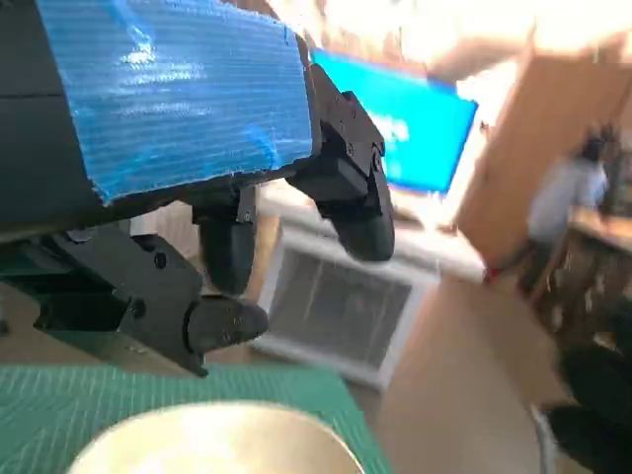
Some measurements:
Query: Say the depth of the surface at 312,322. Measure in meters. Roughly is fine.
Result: 1.6m
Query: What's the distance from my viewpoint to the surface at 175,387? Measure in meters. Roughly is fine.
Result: 0.4m
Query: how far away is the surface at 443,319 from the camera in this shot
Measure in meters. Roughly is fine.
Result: 2.3m
